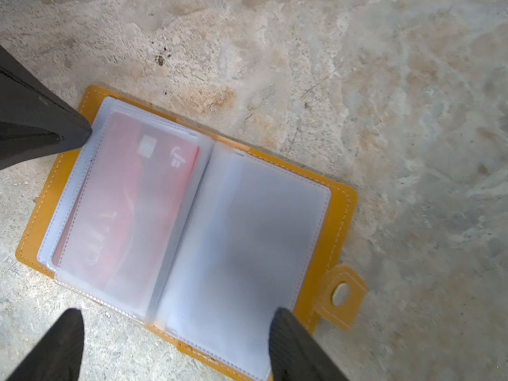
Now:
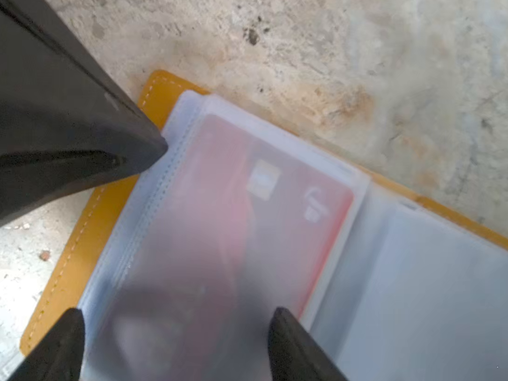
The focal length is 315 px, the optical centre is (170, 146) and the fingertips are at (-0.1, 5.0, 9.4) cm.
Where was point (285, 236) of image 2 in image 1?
[160, 177]
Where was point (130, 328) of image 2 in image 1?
[75, 240]
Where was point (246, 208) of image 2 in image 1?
[137, 163]
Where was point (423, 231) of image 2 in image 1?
[247, 168]
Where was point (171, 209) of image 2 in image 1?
[96, 168]
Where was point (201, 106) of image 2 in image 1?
[111, 106]
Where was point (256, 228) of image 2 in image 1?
[144, 174]
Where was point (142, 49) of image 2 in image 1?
[94, 73]
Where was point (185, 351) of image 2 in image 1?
[106, 250]
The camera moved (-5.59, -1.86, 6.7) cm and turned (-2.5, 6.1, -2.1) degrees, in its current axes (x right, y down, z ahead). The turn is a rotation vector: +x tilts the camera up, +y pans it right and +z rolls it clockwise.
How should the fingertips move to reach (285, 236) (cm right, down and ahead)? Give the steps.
Match in image 1: (160, 177)
Lens distortion: small
Corrected for the turn = (160, 177) rotated by (2.5, -6.1, 2.1) degrees = (125, 162)
Disparity in x = 125 − 285 = -160 px
Pixels from centre = 125 − 170 = -45 px
Depth = (focal length × move right − pixels from centre × move ahead) ÷ disparity = (315 × (-5.59) − (-45) × 6.7) ÷ (-160) = (-1760.85 − (-301.5)) ÷ (-160) = -1459.35 ÷ (-160) = 9.1 cm
Right of the camera ≈ 3.3 cm
Down from the camera ≈ 2.4 cm
From the fingertips = (right, down, depth) − fingertips = (3.3, 2.4, 9.1) − (-0.1, 5.0, 9.4) = (3.4, -2.6, -0.3) cm
Between the fingers? no
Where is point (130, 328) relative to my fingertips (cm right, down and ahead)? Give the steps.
Match in image 1: (75, 240)
Lens distortion: small
Corrected for the turn = (75, 240) rotated by (2.5, -6.1, 2.1) degrees = (35, 224)
Disparity in y = 224 − 328 = -104 px
Pixels from centre = 224 − 146 = 78 px
Depth = (focal length × move down − pixels from centre × move ahead) ÷ disparity = (315 × (-1.86) − 78 × 6.7) ÷ (-104) = (-585.9 − 522.6) ÷ (-104) = -1108.5 ÷ (-104) = 10.7 cm
Right of the camera ≈ -1.4 cm
Down from the camera ≈ 5.7 cm
From the fingertips = (right, down, depth) − fingertips = (-1.4, 5.7, 10.7) − (-0.1, 5.0, 9.4) = (-1.3, 0.7, 1.3) cm
Between the fingers? maybe
